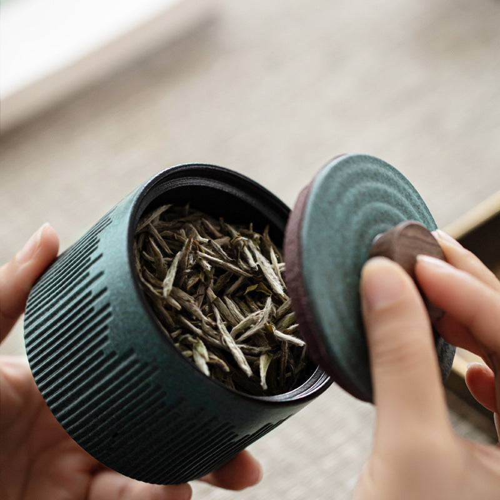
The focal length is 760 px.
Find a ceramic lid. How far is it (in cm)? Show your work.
Location: (342, 257)
Edges: (335, 379), (354, 154)
Size in pixels = sqrt((354 - 335)**2 + (379 - 154)**2) = 226 px
Physical size ~ 6.9 cm
Depth = focal length * physical size / size in pixels = 760 * 6.9 / 226 = 23.2 cm
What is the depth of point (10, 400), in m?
0.343
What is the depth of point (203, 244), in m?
0.286
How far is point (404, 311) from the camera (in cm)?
21.9
